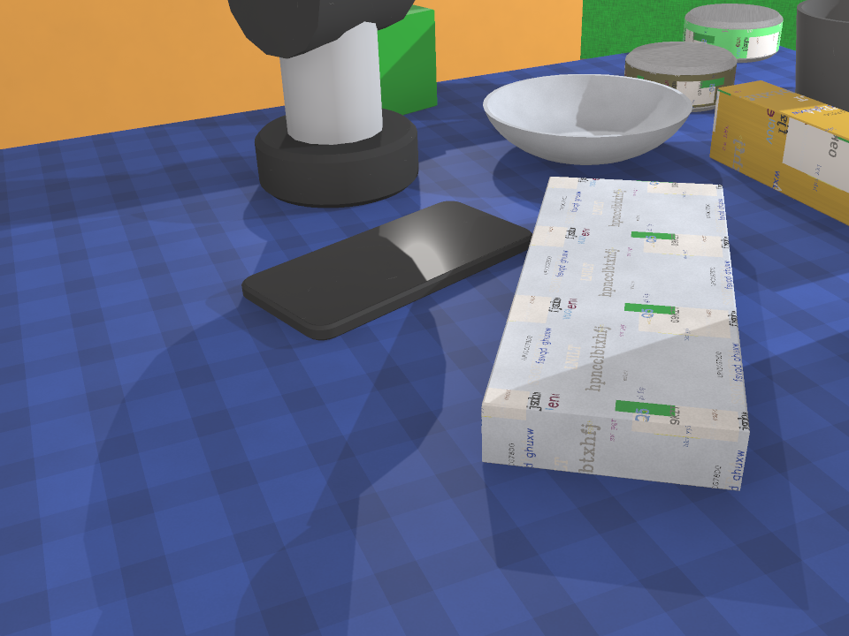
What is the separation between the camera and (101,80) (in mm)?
1029

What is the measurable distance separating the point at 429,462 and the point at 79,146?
46.7 cm

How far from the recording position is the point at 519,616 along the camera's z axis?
12.05 inches

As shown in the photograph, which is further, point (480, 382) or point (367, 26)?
point (367, 26)

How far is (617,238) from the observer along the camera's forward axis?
0.479 m

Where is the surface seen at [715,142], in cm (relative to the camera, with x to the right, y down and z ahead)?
(19.5, -11.7, 64.0)

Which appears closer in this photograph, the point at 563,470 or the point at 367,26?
the point at 563,470

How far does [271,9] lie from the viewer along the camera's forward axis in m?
0.552

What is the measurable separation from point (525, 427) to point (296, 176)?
0.286m

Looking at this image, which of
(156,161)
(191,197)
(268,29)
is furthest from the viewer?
(156,161)

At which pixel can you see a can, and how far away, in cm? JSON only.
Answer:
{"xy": [684, 69], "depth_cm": 71.7}

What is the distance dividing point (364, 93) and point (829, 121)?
276 mm

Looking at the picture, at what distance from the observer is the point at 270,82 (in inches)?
43.36

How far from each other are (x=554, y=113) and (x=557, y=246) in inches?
10.43

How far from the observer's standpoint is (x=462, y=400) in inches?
16.19

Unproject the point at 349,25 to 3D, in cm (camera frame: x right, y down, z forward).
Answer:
(-4.4, -17.2, 56.1)

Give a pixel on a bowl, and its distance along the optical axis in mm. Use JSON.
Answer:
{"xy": [586, 116], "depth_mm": 709}

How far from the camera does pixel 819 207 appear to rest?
0.566 metres

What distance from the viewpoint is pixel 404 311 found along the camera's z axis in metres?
0.481
